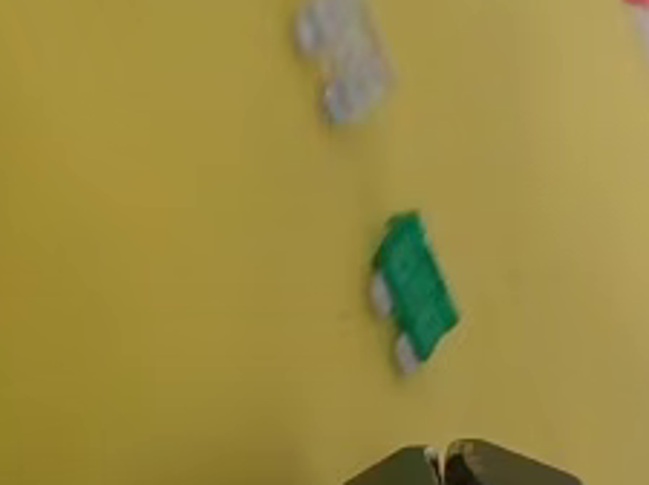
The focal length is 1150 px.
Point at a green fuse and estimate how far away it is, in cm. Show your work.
Location: (408, 287)
Edges: (386, 234), (432, 352)
Apparent size = sqrt((432 - 386)^2 + (352 - 234)^2) = 127 px
Physical size: about 1.9 cm
Depth = focal length * physical size / apparent size = 1150 * 1.9 / 127 = 17.2 cm
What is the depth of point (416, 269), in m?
0.170
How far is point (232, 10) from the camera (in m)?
0.143
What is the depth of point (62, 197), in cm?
10.3
